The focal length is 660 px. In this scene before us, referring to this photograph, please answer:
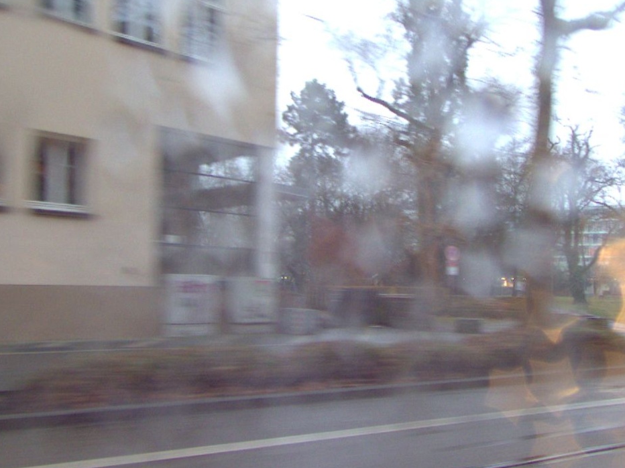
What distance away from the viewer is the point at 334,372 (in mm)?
9031

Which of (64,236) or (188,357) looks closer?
(188,357)

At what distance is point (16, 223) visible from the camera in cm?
1297

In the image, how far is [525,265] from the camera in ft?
38.5

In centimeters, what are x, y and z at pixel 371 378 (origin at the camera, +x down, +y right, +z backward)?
(195, 83, -912)

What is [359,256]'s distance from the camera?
1339 inches

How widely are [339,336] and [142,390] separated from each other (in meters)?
3.11

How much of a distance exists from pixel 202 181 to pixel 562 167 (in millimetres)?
11208

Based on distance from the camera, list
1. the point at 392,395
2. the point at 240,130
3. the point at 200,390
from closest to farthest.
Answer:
the point at 200,390 < the point at 392,395 < the point at 240,130

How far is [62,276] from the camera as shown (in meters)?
13.5

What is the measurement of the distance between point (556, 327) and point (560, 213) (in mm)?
1915

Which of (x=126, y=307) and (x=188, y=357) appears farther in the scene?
(x=126, y=307)

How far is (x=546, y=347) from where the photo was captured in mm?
11270

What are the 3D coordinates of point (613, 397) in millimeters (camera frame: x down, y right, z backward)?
(2045, 3912, -8474)

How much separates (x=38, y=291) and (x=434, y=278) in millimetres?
22925

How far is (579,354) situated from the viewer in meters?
11.7

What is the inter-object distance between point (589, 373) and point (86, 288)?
9914 millimetres

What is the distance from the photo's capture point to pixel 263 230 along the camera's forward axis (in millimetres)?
17238

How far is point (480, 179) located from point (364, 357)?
23.4m

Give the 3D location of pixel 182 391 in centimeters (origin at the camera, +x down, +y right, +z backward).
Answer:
(183, -156, -784)

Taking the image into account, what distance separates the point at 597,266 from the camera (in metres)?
19.8

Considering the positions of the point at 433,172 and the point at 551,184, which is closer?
the point at 551,184

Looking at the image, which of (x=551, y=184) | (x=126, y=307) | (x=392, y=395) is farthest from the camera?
(x=126, y=307)
